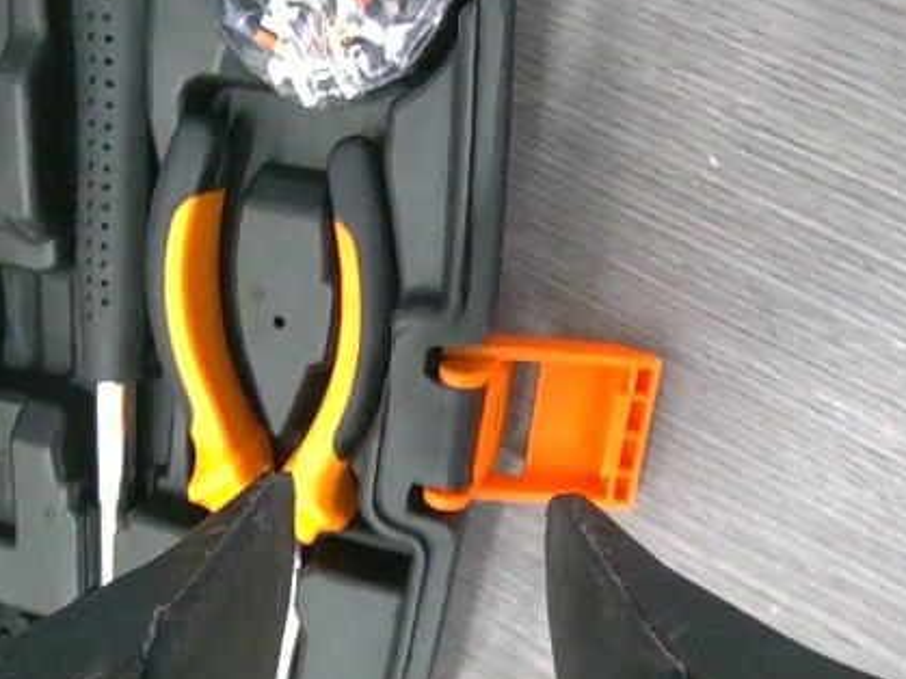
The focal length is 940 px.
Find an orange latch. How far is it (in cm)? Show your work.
Pixel: (600, 379)
Endpoints: (536, 500), (551, 338)
Size in the image = √((551 - 536)² + (500 - 338)²) = 163 px
Physical size ≈ 3.8 cm
Distance = focal length × physical size / size in the image = 940 × 3.8 / 163 = 21.9 cm
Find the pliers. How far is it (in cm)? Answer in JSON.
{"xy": [230, 440], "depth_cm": 21.6}
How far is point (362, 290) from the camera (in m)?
0.192
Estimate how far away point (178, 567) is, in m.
0.104
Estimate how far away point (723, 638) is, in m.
0.084
